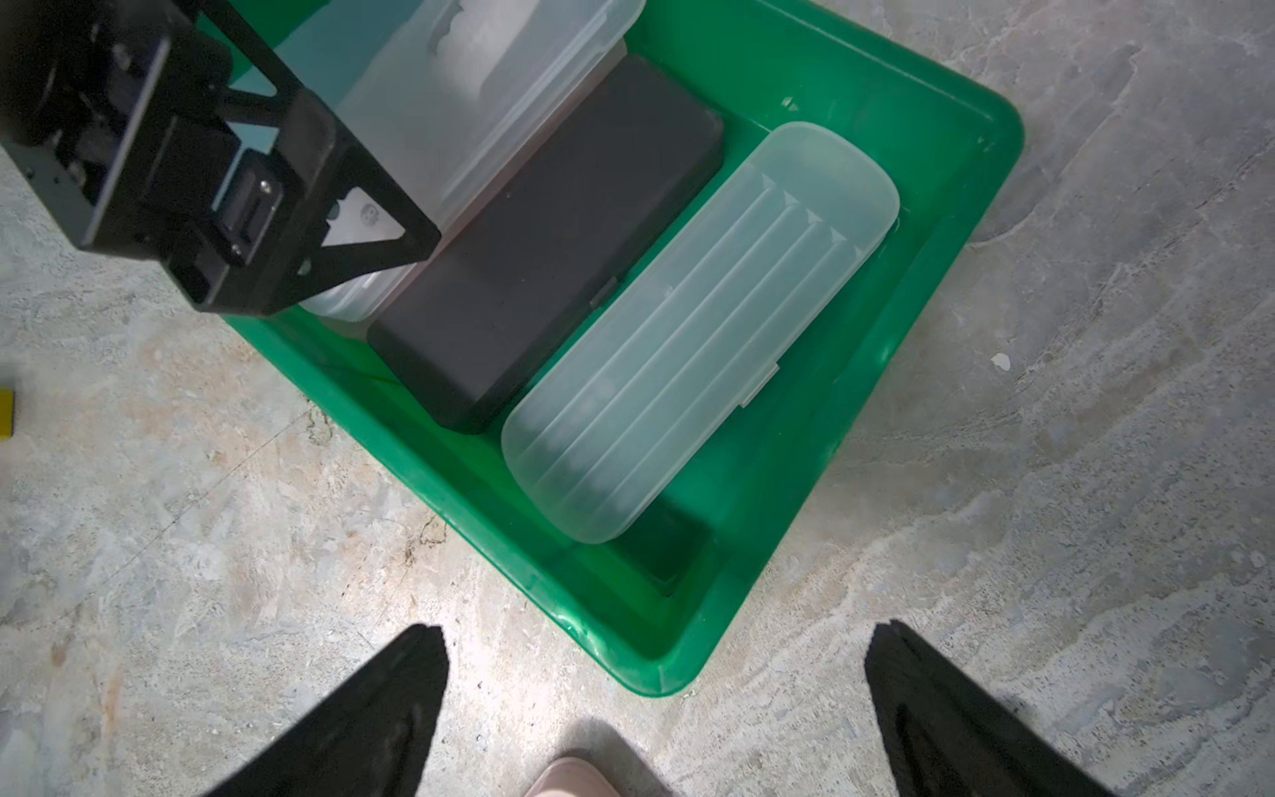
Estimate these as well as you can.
(1) Robot gripper fingers open to 4 cm: is the black case @ [552, 262] too wide to fit between them? Return JSON.
Solution: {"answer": true}
(2) Given that the black case @ [552, 262] won't move, must the green storage box @ [951, 139] go left or right to reach it? Return JSON.
Solution: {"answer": "left"}
(3) To get to the green storage box @ [951, 139], what vertical direction in the photo does the black case @ [552, 262] need to move in? Return JSON.
Solution: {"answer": "up"}
